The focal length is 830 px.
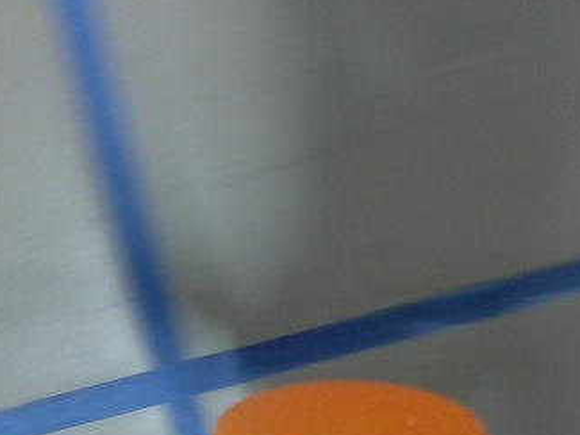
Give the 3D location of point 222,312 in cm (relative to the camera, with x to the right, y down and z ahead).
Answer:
(-2.0, 2.9, 24.5)

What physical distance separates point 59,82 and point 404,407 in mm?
147

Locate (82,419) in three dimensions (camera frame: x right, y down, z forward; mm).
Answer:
(-63, 62, 248)

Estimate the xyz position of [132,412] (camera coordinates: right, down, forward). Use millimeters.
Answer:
(-48, 59, 248)

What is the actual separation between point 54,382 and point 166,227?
0.193 ft

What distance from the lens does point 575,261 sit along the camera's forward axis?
0.773 feet

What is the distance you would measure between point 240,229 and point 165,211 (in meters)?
0.02

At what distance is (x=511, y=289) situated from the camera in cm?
23.7

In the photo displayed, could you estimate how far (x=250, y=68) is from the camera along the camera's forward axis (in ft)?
0.80

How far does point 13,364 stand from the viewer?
0.25 metres

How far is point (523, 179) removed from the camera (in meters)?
0.24

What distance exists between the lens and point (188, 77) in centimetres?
24.3

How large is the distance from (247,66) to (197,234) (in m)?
0.05

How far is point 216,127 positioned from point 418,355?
0.292ft

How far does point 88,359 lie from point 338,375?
0.248ft

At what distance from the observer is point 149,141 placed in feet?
0.80

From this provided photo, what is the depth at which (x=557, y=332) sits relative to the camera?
23.3 cm

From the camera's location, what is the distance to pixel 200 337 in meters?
0.25
